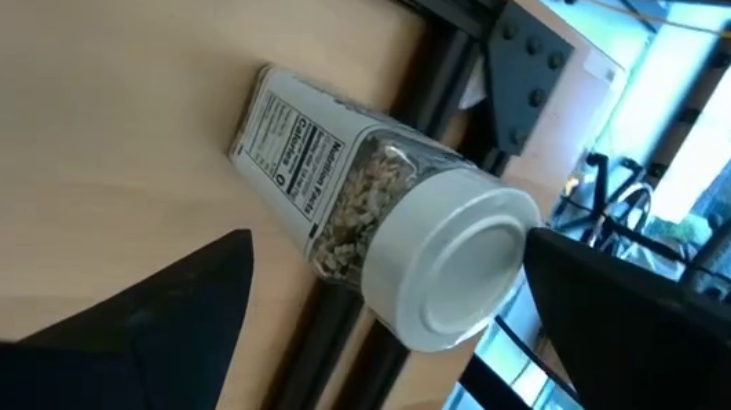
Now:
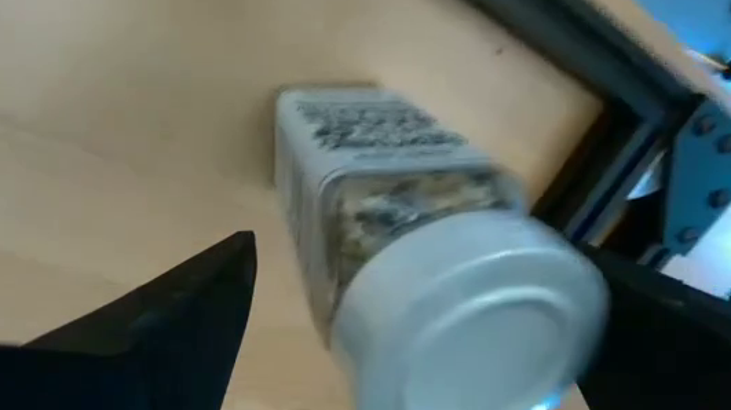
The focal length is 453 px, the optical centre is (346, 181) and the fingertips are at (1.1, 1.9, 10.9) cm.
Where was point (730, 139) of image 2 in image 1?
[535, 40]
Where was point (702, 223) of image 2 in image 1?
[528, 123]
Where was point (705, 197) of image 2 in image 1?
[525, 98]
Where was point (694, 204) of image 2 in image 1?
[517, 106]
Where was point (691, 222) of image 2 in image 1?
[518, 123]
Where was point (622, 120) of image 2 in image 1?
[440, 31]
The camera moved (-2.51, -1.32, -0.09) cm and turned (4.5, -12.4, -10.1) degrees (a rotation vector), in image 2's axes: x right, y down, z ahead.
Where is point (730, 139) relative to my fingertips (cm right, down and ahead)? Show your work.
Match in image 1: (535, 40)
Lens distortion: small
Without the rotation = (535, 40) rotated by (-4.5, 12.4, 10.1) degrees = (680, 110)
Parallax in x = 680 − 730 = -50 px
Pixels from centre = 680 − 346 = 334 px
Depth = (focal length × move right − pixels from centre × move ahead) / parallax = (453 × (-2.51) − 334 × (-0.09)) / (-50) = (-1137.03 − (-30.06)) / (-50) = -1106.97 / (-50) = 22.1 cm
Right of the camera ≈ 19.0 cm
Down from the camera ≈ -2.1 cm
From the fingertips = (right, down, depth) − fingertips = (19.0, -2.1, 22.1) − (1.1, 1.9, 10.9) = (17.9, -4.0, 11.2) cm
Would the fingertips close on that exact spot? no
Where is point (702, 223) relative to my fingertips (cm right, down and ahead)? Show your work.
Match in image 1: (528, 123)
Lens distortion: too large to triangulate
Estimated depth ≈ 22.9 cm
Right of the camera ≈ 18.2 cm
Down from the camera ≈ 2.2 cm
From the fingertips = (right, down, depth) − fingertips = (18.2, 2.2, 22.9) − (1.1, 1.9, 10.9) = (17.1, 0.3, 12.0) cm
Would the fingertips close on that exact spot? no
